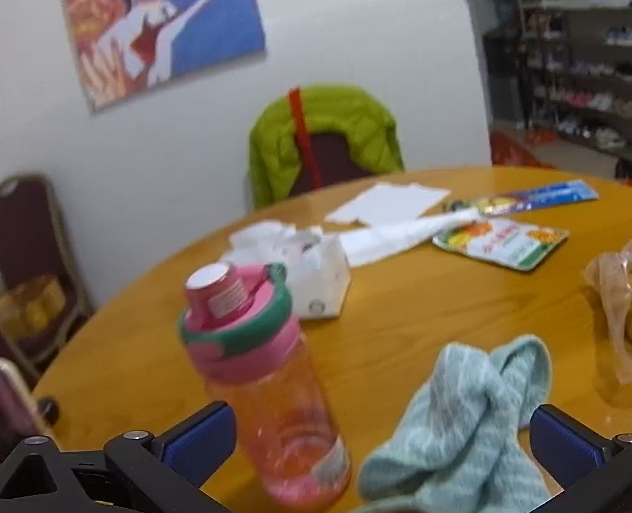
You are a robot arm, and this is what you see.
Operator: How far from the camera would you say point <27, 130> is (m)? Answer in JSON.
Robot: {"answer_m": 1.84}
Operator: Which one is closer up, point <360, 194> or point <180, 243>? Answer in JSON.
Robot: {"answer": "point <360, 194>"}
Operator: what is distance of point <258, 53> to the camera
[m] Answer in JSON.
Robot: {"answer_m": 1.96}
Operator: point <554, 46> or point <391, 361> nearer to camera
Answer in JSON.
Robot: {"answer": "point <391, 361>"}
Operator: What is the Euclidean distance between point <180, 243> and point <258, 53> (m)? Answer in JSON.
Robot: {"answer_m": 0.97}
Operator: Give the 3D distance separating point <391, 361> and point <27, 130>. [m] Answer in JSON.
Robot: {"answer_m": 2.15}
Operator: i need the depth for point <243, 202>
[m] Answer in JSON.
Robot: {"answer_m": 2.21}
